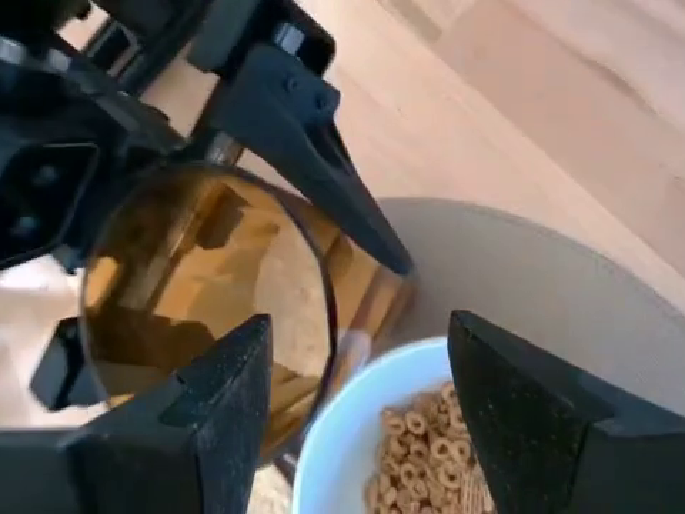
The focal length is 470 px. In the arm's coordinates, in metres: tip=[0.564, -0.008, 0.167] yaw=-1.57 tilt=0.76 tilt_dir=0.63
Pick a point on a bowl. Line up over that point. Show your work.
Bowl: at (410, 370)
Where the gripper would land: (480, 349)
Offset right in the picture ≈ -0.023 m
Offset up in the picture ≈ -0.010 m
Picture right, in the arm's axes = (cos(yaw), sin(yaw)) = (cos(-1.57), sin(-1.57)) = (0.001, -1.000)
Picture up, in the arm's axes = (-sin(yaw), cos(yaw)) = (1.000, 0.001)
Move = offset right · picture right + offset up · picture up = -0.023 · (0.001, -1.000) + (-0.010) · (1.000, 0.001) = (-0.010, 0.023) m
Target = tip + move = (0.564, -0.008) + (-0.010, 0.023) = (0.554, 0.015) m
Distance to move = √((-0.010)² + 0.023²) = 0.025 m
Already lined up (within 0.02 m)? 0.025 ≥ 0.02, so no
